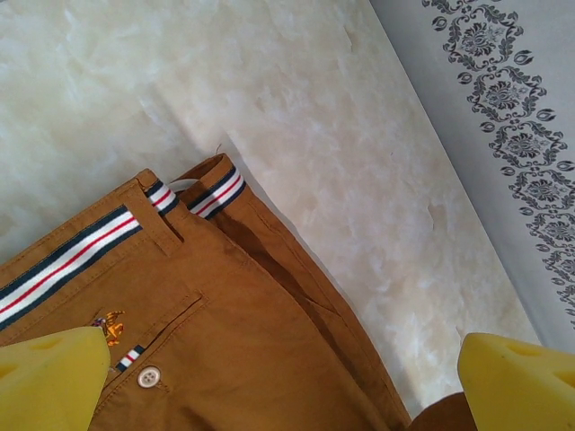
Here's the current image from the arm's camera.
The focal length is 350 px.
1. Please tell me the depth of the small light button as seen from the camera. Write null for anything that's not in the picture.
24.5 cm
